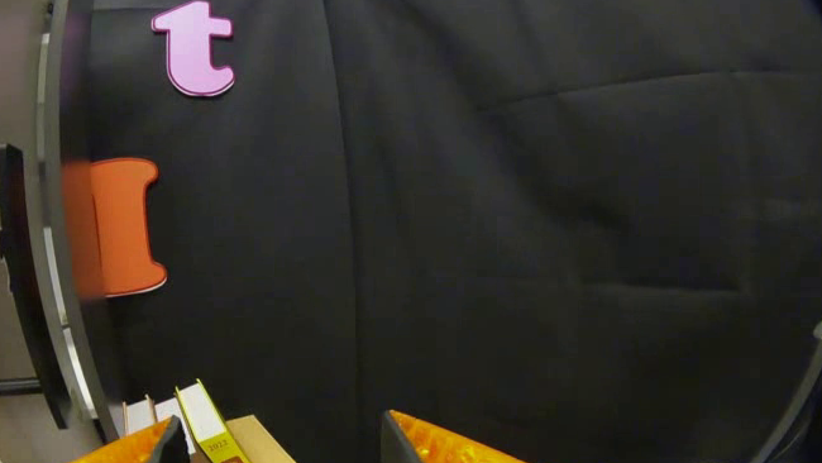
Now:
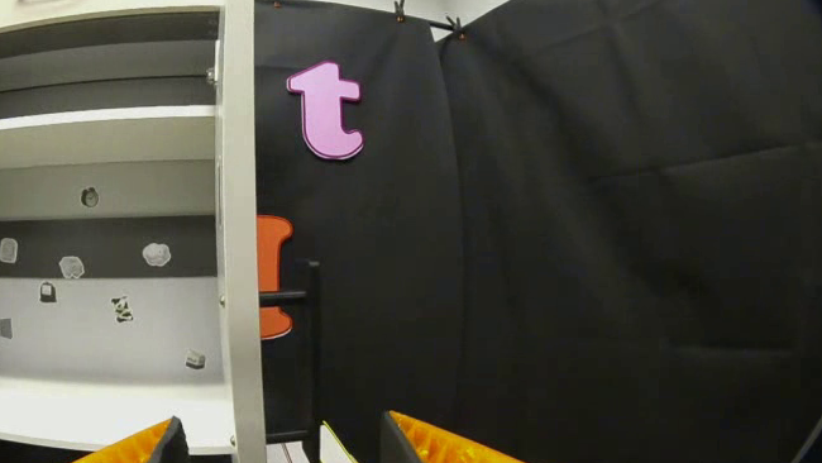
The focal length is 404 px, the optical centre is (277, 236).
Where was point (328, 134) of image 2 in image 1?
[195, 71]
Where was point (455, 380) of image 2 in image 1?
[355, 327]
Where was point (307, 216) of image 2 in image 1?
[174, 157]
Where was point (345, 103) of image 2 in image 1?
[215, 40]
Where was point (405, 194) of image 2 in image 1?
[280, 131]
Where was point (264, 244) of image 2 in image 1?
[127, 188]
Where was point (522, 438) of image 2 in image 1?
[431, 390]
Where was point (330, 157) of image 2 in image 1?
[197, 94]
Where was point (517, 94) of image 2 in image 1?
[404, 26]
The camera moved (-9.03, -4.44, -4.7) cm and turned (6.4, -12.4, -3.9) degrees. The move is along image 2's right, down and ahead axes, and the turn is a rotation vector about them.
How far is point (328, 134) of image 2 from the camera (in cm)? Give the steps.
Same point in image 1: (195, 71)
Lens distortion: too large to triangulate
Depth ≈ 87.6 cm
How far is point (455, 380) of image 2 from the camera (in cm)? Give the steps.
Same point in image 1: (355, 327)
Lens distortion: too large to triangulate
Depth ≈ 92.3 cm
